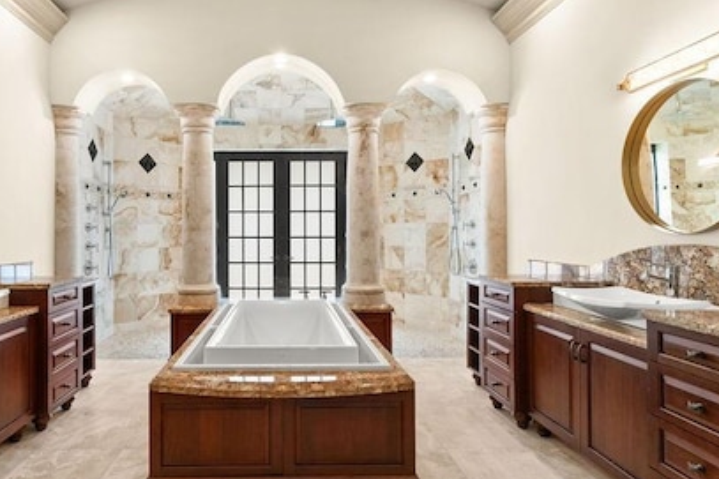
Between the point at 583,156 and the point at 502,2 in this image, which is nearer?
the point at 583,156

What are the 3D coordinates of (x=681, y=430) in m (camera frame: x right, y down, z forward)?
(1.09, 0.66, 1.99)

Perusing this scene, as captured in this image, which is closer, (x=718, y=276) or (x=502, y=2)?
(x=718, y=276)

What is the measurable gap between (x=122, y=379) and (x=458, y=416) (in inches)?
103

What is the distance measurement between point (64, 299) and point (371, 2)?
3378 millimetres

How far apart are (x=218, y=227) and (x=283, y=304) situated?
2870 millimetres

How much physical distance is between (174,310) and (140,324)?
2478 millimetres

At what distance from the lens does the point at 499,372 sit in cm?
358

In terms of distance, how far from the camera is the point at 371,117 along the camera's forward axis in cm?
447

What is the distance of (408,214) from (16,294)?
4645 millimetres

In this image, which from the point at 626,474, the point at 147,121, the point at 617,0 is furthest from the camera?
the point at 147,121

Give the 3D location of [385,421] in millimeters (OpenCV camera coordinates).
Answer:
(95, 783, 2259)

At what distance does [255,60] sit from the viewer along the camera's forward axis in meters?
4.22

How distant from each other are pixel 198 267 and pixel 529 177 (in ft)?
9.24

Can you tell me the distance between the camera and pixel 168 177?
6314mm

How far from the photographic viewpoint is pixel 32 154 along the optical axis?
12.2 ft

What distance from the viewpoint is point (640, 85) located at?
306 centimetres

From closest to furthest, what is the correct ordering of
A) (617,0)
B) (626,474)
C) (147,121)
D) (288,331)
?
(626,474)
(617,0)
(288,331)
(147,121)

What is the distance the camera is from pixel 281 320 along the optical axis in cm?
403

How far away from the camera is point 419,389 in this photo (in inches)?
159

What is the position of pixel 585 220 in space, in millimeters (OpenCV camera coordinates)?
(1438, -131, 3617)

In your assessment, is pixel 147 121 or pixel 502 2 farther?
pixel 147 121

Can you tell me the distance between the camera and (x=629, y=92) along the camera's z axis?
3.22 meters
